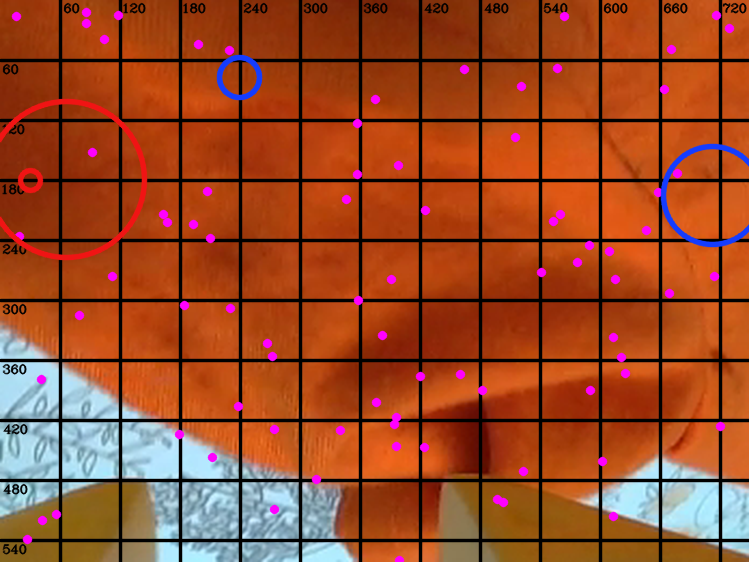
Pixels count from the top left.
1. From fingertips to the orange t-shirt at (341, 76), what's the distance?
4.9 cm
